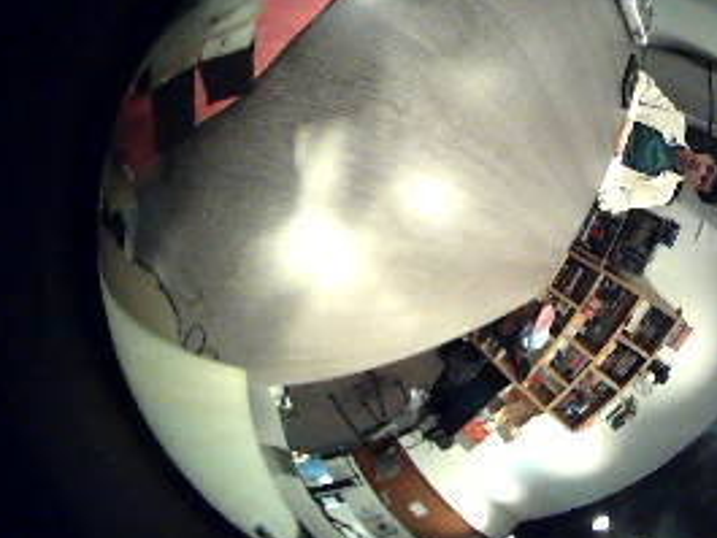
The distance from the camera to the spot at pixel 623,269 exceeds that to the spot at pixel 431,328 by 16.6 inches.
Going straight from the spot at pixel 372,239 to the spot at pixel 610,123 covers 18.3 inches.
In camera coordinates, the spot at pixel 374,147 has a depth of 4.4 inches.
